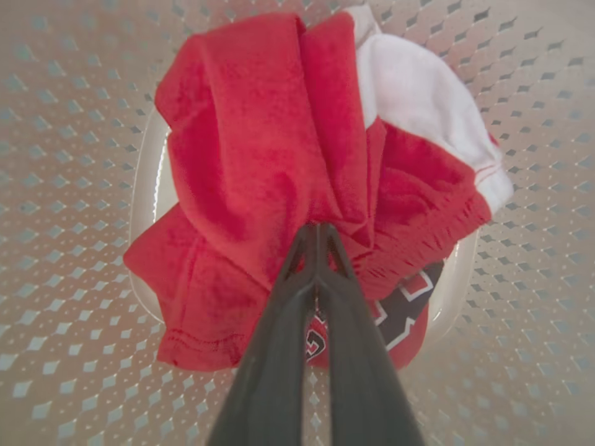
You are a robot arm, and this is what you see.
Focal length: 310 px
depth from camera for the spot at pixel x=153, y=402
Roughly is fine. Answer in a sentence.
The camera sees the spot at pixel x=153, y=402 at a depth of 174 mm.
ok so the spot at pixel x=147, y=360 and the spot at pixel x=453, y=186, which one is further away from the camera in this shot
Answer in a sentence.
Between the spot at pixel x=147, y=360 and the spot at pixel x=453, y=186, the one lying at greater depth is the spot at pixel x=147, y=360.
How do the spot at pixel x=129, y=205 and the spot at pixel x=418, y=124 compare, which is closer to the camera? Answer in a sentence.
Of the two, the spot at pixel x=129, y=205 and the spot at pixel x=418, y=124, the one nearest the camera is the spot at pixel x=418, y=124.
The spot at pixel x=102, y=270 is how far from the camera? Roughly is fine. Answer in a sentence.
The camera's distance to the spot at pixel x=102, y=270 comes out to 199 mm.
How far does the spot at pixel x=317, y=404 lie from the point of view of this shot? Roughly is fine. Answer in a sentence.
Along the camera's viewing axis, the spot at pixel x=317, y=404 is 172 mm out.
